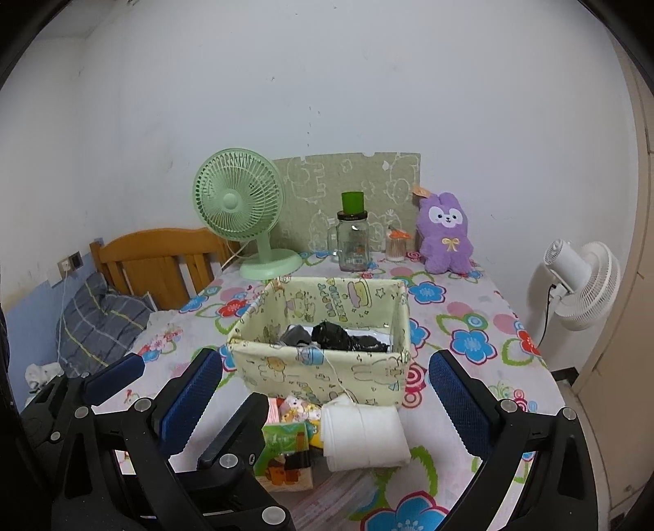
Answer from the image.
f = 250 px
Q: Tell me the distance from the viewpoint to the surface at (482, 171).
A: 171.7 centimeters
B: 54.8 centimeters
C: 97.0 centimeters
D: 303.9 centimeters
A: B: 54.8 centimeters
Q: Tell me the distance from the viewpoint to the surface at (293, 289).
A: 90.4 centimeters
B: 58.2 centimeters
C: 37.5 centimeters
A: C: 37.5 centimeters
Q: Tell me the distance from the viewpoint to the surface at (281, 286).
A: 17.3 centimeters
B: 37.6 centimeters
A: B: 37.6 centimeters
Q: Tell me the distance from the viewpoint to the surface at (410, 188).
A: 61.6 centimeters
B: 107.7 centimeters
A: A: 61.6 centimeters
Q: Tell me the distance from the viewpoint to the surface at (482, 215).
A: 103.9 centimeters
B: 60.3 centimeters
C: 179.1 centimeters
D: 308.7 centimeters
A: B: 60.3 centimeters
